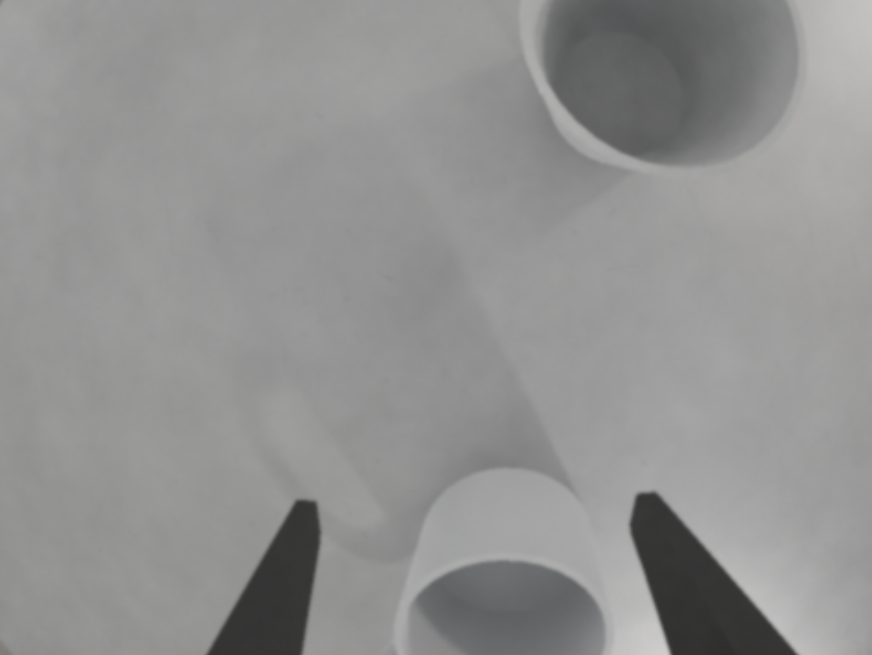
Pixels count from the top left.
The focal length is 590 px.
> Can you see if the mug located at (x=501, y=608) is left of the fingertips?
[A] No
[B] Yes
A
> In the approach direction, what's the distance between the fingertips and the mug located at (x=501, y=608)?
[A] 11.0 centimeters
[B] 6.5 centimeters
A
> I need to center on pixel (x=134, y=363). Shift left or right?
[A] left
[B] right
A
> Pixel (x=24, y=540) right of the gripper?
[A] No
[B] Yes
A
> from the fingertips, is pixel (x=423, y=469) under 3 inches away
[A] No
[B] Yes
A
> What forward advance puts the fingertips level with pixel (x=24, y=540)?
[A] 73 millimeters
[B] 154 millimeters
B
